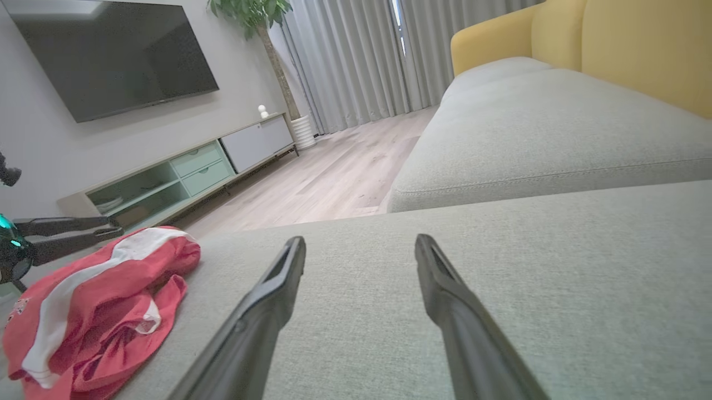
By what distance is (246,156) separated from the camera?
2415mm

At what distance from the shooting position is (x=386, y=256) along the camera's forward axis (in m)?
0.28

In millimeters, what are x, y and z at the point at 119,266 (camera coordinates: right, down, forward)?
(-264, 50, 299)

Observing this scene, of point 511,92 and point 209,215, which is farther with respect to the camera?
point 209,215

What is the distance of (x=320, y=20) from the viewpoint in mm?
3268

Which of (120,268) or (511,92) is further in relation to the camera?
(511,92)

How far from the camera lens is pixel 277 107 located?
3318 millimetres

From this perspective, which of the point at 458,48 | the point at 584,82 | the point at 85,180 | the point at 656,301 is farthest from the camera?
the point at 458,48

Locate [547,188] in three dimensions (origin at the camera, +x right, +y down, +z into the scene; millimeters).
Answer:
(302, -54, 428)

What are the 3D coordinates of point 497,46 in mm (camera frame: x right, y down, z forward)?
(1110, -1389, 2126)

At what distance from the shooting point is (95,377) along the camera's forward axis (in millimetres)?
224

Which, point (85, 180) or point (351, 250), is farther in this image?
point (85, 180)

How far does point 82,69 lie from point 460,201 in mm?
2389

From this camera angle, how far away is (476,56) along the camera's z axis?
2.23m

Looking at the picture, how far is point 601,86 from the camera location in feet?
2.23

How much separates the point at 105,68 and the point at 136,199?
89.9 centimetres

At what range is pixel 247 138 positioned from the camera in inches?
96.05

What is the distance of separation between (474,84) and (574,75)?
0.56 m

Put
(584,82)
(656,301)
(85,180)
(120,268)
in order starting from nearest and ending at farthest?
(656,301)
(120,268)
(584,82)
(85,180)

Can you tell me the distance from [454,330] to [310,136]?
11.384 ft

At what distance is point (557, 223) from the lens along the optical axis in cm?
25.0

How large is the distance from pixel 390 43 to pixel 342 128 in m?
1.20

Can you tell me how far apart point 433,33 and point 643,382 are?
360.7 centimetres
